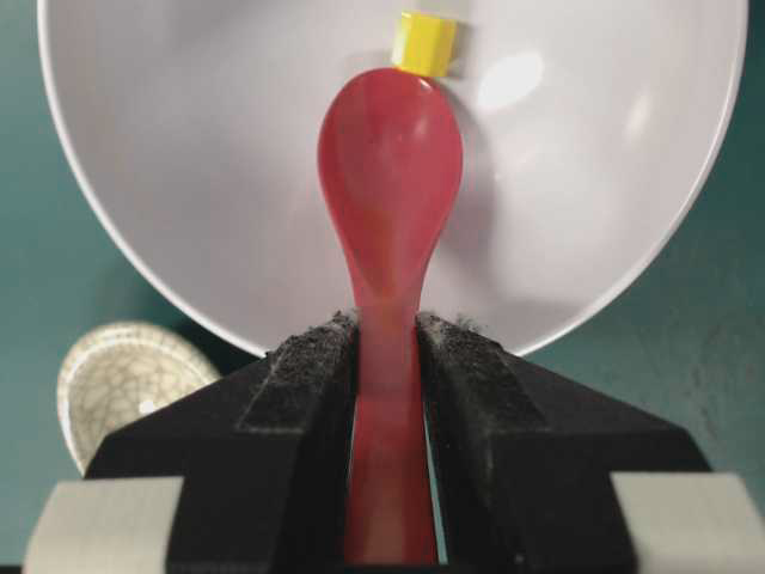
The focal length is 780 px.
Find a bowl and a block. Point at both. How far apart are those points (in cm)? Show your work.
Bowl: at (181, 142), depth ≈ 21.8 cm
Block: at (426, 42), depth ≈ 21.3 cm
Gap in the image plane ≈ 7.3 cm
Depth gap = 21.8 - 21.3 = 0.5 cm
Straight-line distance = sqrt(gap in the image plane^2 + depth gap^2) = sqrt(7.3^2 + 0.5^2) = 7.3 cm
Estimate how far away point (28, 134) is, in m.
0.28
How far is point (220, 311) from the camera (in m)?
0.20
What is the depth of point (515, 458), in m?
0.08
